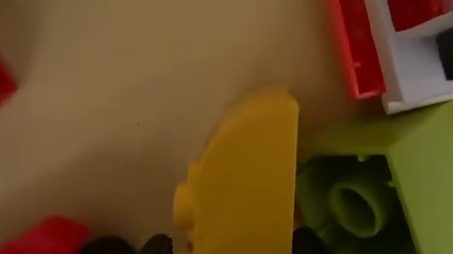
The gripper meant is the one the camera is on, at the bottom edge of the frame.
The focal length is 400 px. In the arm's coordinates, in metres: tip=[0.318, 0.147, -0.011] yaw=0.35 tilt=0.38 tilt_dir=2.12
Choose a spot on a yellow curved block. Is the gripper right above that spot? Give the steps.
Yellow curved block: pixel (235, 201)
Spot straight below the gripper: (233, 253)
Offset right in the image: about 0.003 m
Offset up in the image: about 0.021 m
Image right, in the arm's axes = (cos(yaw), sin(yaw)) = (cos(0.35), sin(0.35)) = (0.939, 0.343)
Image up, in the arm's axes = (-sin(yaw), cos(yaw)) = (-0.343, 0.939)
Move = offset right * image right + offset up * image up = 0.003 * (0.939, 0.343) + 0.021 * (-0.343, 0.939) = (-0.004, 0.021) m
New position = tip + move = (0.318, 0.147) + (-0.004, 0.021) = (0.314, 0.168) m
Length of the move = sqrt((-0.004)^2 + 0.021^2) = 0.021 m
Lined up (within 0.02 m)? 0.021 >= 0.02, so no
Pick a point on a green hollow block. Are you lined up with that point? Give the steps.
Green hollow block: pixel (392, 191)
Spot straight below the gripper: (233, 253)
Offset right in the image: about 0.033 m
Offset up in the image: about 0.019 m
Image right, in the arm's axes = (cos(yaw), sin(yaw)) = (cos(0.35), sin(0.35)) = (0.939, 0.343)
Image up, in the arm's axes = (-sin(yaw), cos(yaw)) = (-0.343, 0.939)
Move = offset right * image right + offset up * image up = 0.033 * (0.939, 0.343) + 0.019 * (-0.343, 0.939) = (0.024, 0.029) m
New position = tip + move = (0.318, 0.147) + (0.024, 0.029) = (0.342, 0.176) m
Length of the move = sqrt(0.024^2 + 0.029^2) = 0.038 m
Lined up (within 0.02 m)? 0.038 >= 0.02, so no
